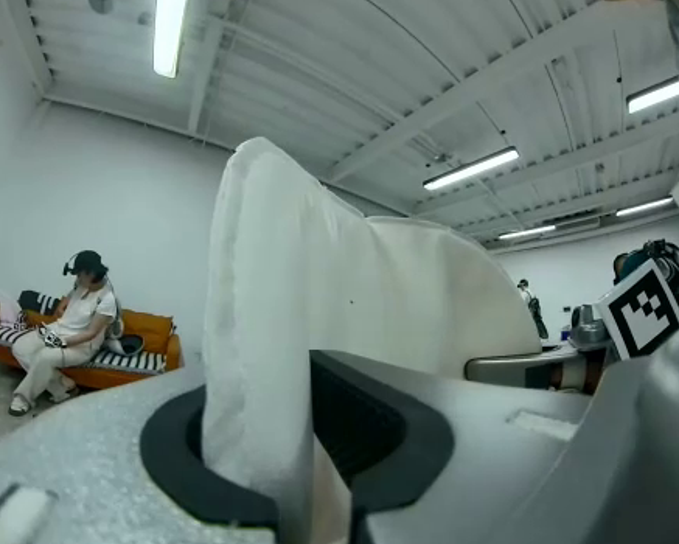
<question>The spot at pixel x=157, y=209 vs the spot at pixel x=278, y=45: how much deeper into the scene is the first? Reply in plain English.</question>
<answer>Close to 64 centimetres.</answer>
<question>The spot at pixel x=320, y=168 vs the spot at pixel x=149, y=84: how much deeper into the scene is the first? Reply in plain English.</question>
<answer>Close to 167 centimetres.</answer>
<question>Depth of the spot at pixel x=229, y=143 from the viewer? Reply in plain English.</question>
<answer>The camera is 225 centimetres from the spot at pixel x=229, y=143.</answer>
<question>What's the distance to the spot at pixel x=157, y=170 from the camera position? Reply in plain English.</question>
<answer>I'd say 186 centimetres.</answer>
